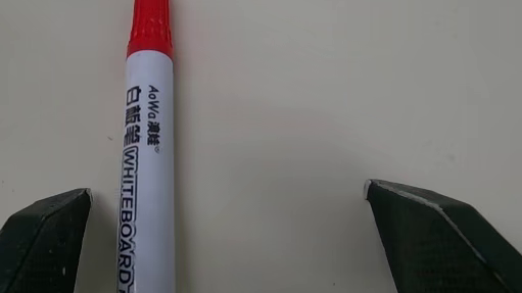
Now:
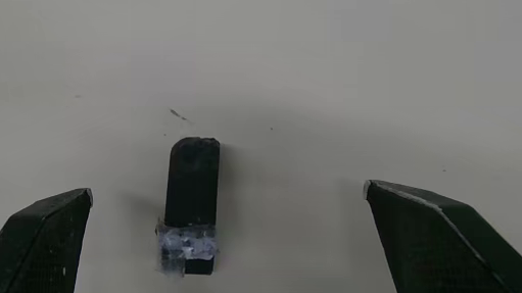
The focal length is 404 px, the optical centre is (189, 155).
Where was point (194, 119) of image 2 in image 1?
out of view
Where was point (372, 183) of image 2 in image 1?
on the gripper
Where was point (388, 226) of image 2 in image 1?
on the gripper
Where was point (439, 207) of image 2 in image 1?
on the gripper
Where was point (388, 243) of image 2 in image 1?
on the gripper
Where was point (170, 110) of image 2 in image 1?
out of view
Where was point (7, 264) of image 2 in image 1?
on the gripper
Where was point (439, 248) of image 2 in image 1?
on the gripper
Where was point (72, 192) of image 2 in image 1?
on the gripper
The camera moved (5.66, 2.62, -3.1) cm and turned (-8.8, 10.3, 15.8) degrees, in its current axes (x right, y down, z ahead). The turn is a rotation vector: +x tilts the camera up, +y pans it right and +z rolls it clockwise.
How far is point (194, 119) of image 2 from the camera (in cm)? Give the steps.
Match in image 1: out of view, so can't triangulate
Depth by eye ~ 13.1 cm
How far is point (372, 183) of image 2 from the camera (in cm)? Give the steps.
Match in image 1: it moves with the camera, so can't triangulate
Depth by eye ~ 9.9 cm
